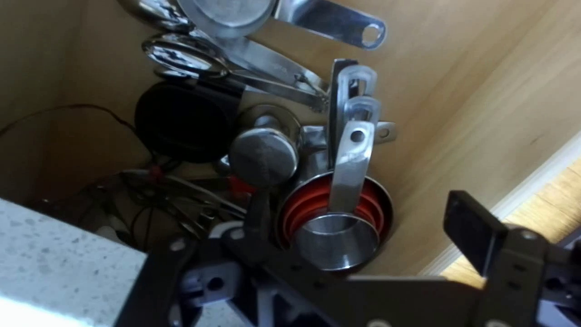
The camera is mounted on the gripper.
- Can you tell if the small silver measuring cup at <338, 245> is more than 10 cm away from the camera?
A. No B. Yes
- B
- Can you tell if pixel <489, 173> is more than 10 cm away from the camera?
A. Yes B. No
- A
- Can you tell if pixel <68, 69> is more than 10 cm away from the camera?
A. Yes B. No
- A
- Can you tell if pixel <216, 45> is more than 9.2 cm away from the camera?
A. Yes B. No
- A
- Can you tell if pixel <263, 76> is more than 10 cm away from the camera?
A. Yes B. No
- A
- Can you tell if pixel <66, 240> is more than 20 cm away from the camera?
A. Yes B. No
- B
